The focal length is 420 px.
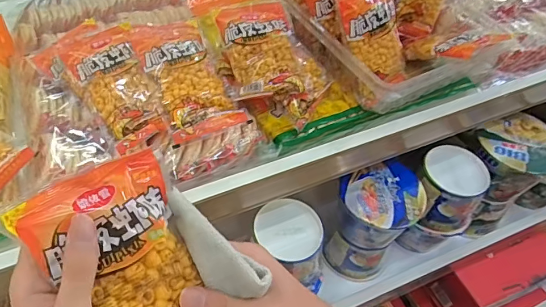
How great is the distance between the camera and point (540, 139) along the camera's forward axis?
78.7 centimetres

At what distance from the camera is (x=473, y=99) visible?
67.3 cm

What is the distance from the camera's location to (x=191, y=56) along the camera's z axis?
1.790 feet

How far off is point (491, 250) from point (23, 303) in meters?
0.902

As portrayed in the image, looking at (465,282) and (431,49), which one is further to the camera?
(465,282)

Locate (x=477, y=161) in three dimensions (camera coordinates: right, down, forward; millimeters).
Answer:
(351, 12, 765)

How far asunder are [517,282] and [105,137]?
81.7 centimetres

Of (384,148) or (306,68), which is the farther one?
(384,148)

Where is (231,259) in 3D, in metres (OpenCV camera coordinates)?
(-0.031, 0.077, 0.305)

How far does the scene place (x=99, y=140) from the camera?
50.6 cm

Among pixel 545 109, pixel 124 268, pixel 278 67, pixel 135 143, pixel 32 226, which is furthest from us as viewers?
pixel 545 109

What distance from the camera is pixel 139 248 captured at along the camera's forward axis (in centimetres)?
28.1

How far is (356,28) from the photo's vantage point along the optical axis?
22.65 inches

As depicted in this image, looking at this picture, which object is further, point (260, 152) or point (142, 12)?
point (142, 12)

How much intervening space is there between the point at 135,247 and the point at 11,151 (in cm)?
31.2

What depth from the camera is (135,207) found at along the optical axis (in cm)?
27.9

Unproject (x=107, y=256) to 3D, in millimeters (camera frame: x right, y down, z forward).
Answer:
(-111, 69, 273)

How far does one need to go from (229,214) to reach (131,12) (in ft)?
1.268

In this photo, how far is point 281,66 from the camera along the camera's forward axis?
560mm

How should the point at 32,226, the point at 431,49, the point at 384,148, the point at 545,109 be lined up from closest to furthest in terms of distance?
the point at 32,226 → the point at 431,49 → the point at 384,148 → the point at 545,109

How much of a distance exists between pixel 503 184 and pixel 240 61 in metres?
0.530

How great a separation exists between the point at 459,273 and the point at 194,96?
2.171ft

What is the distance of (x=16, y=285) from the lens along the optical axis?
25.5 centimetres
